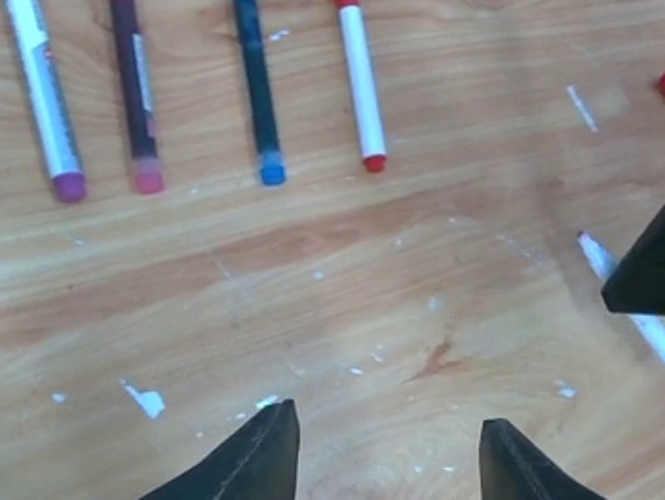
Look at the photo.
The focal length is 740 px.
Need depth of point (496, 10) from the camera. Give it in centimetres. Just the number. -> 37.0
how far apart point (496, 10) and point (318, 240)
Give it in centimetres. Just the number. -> 15.8
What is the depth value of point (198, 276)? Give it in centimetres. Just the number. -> 27.7
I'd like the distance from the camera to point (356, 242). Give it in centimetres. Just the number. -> 30.4
